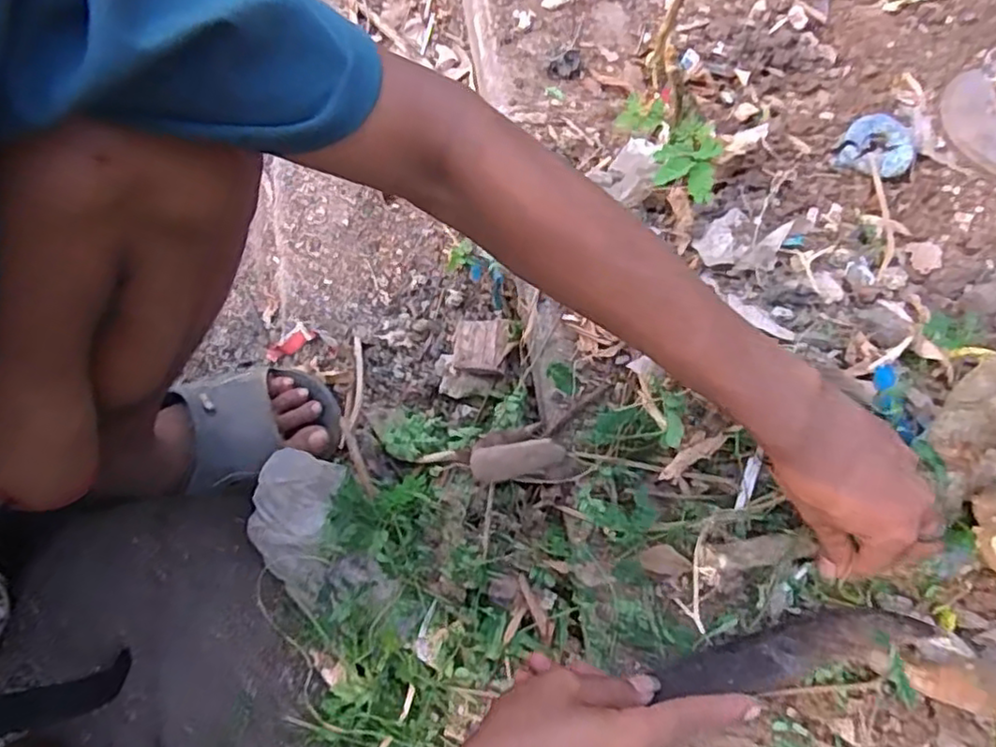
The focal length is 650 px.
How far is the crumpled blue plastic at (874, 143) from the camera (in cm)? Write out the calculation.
Opposite edges: (833, 150), (916, 150)
Real size: about 7.2 cm
Apparent size = 916 - 833 = 83 px
Distance = focal length * real size / apparent size = 650 * 7.2 / 83 = 56.4 cm
